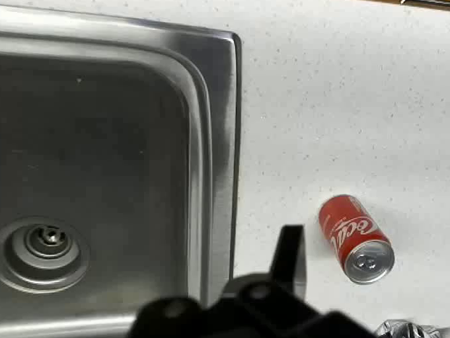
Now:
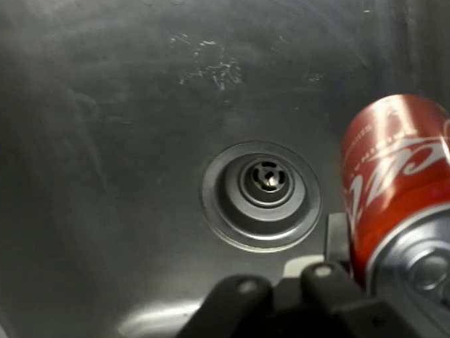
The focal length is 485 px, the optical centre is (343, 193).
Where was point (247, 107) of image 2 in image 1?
[40, 193]
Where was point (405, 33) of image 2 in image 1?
[162, 165]
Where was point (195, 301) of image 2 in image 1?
out of view
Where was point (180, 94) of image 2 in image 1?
out of view
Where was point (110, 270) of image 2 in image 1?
out of view
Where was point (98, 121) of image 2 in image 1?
out of view
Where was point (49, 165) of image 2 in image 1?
out of view
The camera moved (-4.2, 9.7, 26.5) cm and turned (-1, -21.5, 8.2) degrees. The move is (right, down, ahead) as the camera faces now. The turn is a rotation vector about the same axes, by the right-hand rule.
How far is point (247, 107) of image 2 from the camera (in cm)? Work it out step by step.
In image 1: (40, 193)
Lens distortion: small
Without the rotation = (40, 193) rotated by (1, 21.5, -8.2) degrees = (255, 210)
Shift in y = 210 - 107 = 103 px
Pixels from centre = 210 - 193 = 17 px
Depth = (focal length * move down - pixels from centre * move ahead) / shift = (485 * 9.7 - 17 * 26.5) / 103 = (4704.5 - 450.5) / 103 = 4254 / 103 = 41.3 cm
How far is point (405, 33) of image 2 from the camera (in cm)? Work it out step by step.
In image 1: (162, 165)
Lens distortion: small
Without the rotation = (162, 165) rotated by (1, 21.5, -8.2) degrees = (349, 170)
Shift in y = 170 - 33 = 137 px
Pixels from centre = 170 - 193 = -23 px
Depth = (focal length * move down - pixels from centre * move ahead) / shift = (485 * 9.7 - (-23) * 26.5) / 137 = (4704.5 - (-609.5)) / 137 = 5314 / 137 = 38.8 cm
